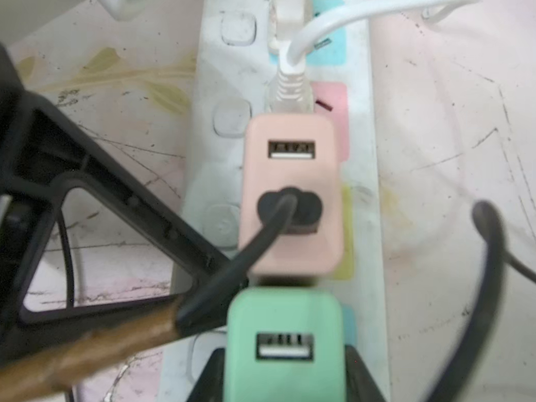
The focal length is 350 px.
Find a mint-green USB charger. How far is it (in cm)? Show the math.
Pixel: (286, 370)
Endpoints: (224, 385), (345, 385)
Size in pixels = 345 - 224 = 121 px
Real size ~ 2.6 cm
Depth = focal length * real size / size in pixels = 350 * 2.6 / 121 = 7.5 cm
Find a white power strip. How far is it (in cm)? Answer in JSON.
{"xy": [235, 68], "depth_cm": 15.8}
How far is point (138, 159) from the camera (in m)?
0.169
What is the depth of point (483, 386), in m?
0.141
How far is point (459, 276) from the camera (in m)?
0.154
